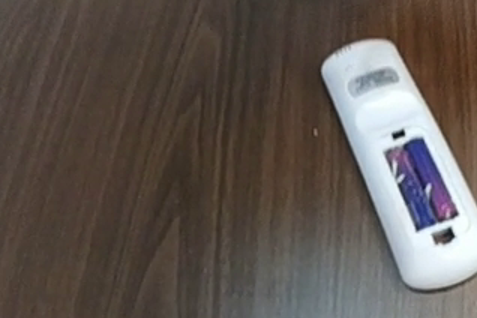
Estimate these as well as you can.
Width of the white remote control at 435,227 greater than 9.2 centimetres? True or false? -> false
